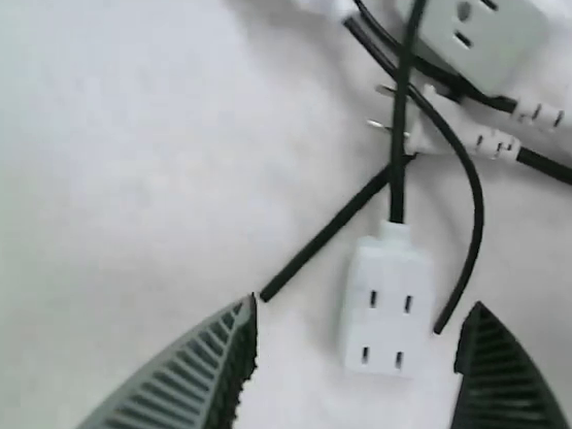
### Quick check: how far is the spot at pixel (405, 90) from the worktop at (79, 133)? (in cm)
About 11.4 cm, straight-line.

### How far would I have to move to get from the spot at pixel (358, 18) to the white socket block at (384, 288) in a straight line? (in cm)
Around 9.0 cm.

### How far from the camera would you say the white socket block at (384, 288) is? (in cm)
16.3 cm.

### Find the distance between the spot at pixel (99, 320) and the spot at pixel (237, 204). (in cm)
The distance is about 7.2 cm.

### Guess how far the worktop at (79, 133) is from the lens. (in cm)
Roughly 16.9 cm.

### If I'm looking through this camera, how far away is the spot at pixel (7, 150)? (in cm)
The camera is 17.2 cm from the spot at pixel (7, 150).

